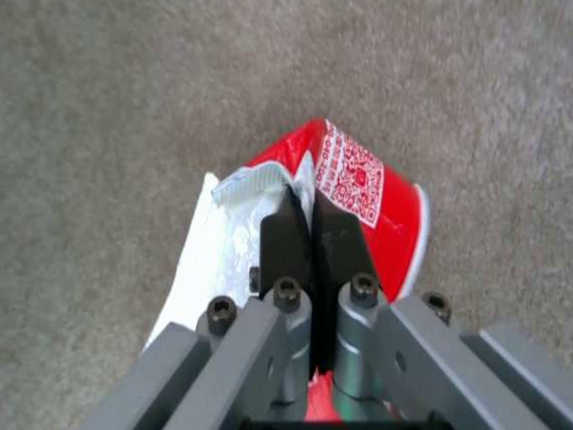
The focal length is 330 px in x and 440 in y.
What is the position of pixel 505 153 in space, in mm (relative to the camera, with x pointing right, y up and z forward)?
(114, 24, 174)

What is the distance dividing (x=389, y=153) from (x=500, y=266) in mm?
72

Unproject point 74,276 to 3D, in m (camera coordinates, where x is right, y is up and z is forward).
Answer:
(-0.124, -0.027, 0.185)

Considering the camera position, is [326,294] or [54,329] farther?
[54,329]

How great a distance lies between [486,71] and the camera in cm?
17.4

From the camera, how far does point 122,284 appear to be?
0.184 metres

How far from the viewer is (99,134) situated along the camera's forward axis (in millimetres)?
183

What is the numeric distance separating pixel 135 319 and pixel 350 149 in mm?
138

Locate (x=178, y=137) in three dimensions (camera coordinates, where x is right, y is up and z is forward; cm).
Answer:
(-6.1, 3.3, 18.2)

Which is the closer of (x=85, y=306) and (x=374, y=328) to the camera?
(x=374, y=328)

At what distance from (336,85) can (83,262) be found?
16.3 cm

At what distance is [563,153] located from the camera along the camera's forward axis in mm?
173

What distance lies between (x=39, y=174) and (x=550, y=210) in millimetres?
283

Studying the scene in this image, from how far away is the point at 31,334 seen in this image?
0.610 feet

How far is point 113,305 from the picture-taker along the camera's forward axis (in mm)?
184

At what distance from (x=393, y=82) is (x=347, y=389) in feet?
0.420

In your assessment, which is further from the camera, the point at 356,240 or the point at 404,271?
the point at 404,271

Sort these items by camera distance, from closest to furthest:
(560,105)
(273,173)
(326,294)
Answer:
(326,294) → (273,173) → (560,105)

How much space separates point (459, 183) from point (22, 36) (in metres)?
0.257

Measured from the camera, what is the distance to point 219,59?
0.592 ft

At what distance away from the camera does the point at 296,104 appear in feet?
0.587

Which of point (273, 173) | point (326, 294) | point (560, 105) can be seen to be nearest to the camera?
point (326, 294)

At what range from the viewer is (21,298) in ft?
0.610
